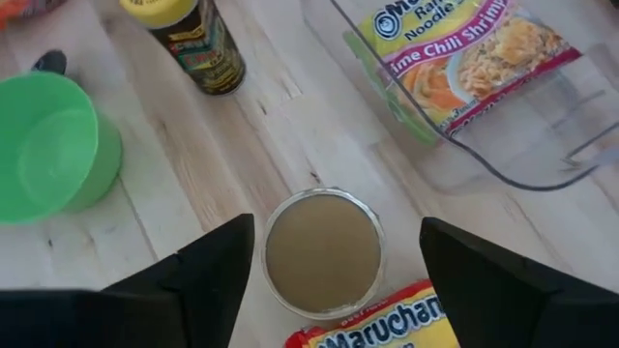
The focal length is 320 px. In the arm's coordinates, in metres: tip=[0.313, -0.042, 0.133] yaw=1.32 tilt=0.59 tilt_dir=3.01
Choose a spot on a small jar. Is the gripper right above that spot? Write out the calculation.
Small jar: at (324, 253)
Going straight down, the gripper lands at: (339, 233)
Offset right in the image ≈ -0.007 m
Offset up in the image ≈ -0.009 m
Image right, in the arm's axes = (cos(yaw), sin(yaw)) = (cos(1.32), sin(1.32)) = (0.248, 0.969)
Image up, in the arm's axes = (-sin(yaw), cos(yaw)) = (-0.969, 0.248)
Move = offset right × image right + offset up × image up = -0.007 × (0.248, 0.969) + (-0.009) × (-0.969, 0.248) = (0.007, -0.009) m
New position = tip + move = (0.313, -0.042) + (0.007, -0.009) = (0.320, -0.051) m
Distance to move = √(0.007² + (-0.009)²) = 0.011 m
Lined up (within 0.02 m)? 0.011 < 0.02, so yes
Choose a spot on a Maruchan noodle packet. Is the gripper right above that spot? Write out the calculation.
Maruchan noodle packet: at (388, 324)
Going straight down, the gripper lands at: (339, 233)
Offset right in the image ≈ 0.029 m
Offset up in the image ≈ -0.052 m
Image right, in the arm's axes = (cos(yaw), sin(yaw)) = (cos(1.32), sin(1.32)) = (0.248, 0.969)
Image up, in the arm's axes = (-sin(yaw), cos(yaw)) = (-0.969, 0.248)
Move = offset right × image right + offset up × image up = 0.029 × (0.248, 0.969) + (-0.052) × (-0.969, 0.248) = (0.058, 0.015) m
New position = tip + move = (0.313, -0.042) + (0.058, 0.015) = (0.371, -0.027) m
Distance to move = √(0.058² + 0.015²) = 0.060 m
Lined up (within 0.02 m)? 0.060 ≥ 0.02, so no
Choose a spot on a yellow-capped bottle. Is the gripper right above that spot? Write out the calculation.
Yellow-capped bottle: at (189, 43)
Going straight down, the gripper lands at: (339, 233)
Offset right in the image ≈ -0.098 m
Offset up in the image ≈ 0.127 m
Image right, in the arm's axes = (cos(yaw), sin(yaw)) = (cos(1.32), sin(1.32)) = (0.248, 0.969)
Image up, in the arm's axes = (-sin(yaw), cos(yaw)) = (-0.969, 0.248)
Move = offset right × image right + offset up × image up = -0.098 × (0.248, 0.969) + 0.127 × (-0.969, 0.248) = (-0.147, -0.063) m
New position = tip + move = (0.313, -0.042) + (-0.147, -0.063) = (0.166, -0.105) m
Distance to move = √((-0.147)² + (-0.063)²) = 0.160 m
Lined up (within 0.02 m)? 0.160 ≥ 0.02, so no
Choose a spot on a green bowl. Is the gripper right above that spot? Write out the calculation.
Green bowl: at (53, 145)
Going straight down, the gripper lands at: (339, 233)
Offset right in the image ≈ -0.255 m
Offset up in the image ≈ 0.082 m
Image right, in the arm's axes = (cos(yaw), sin(yaw)) = (cos(1.32), sin(1.32)) = (0.248, 0.969)
Image up, in the arm's axes = (-sin(yaw), cos(yaw)) = (-0.969, 0.248)
Move = offset right × image right + offset up × image up = -0.255 × (0.248, 0.969) + 0.082 × (-0.969, 0.248) = (-0.143, -0.227) m
New position = tip + move = (0.313, -0.042) + (-0.143, -0.227) = (0.170, -0.269) m
Distance to move = √((-0.143)² + (-0.227)²) = 0.268 m
Lined up (within 0.02 m)? 0.268 ≥ 0.02, so no
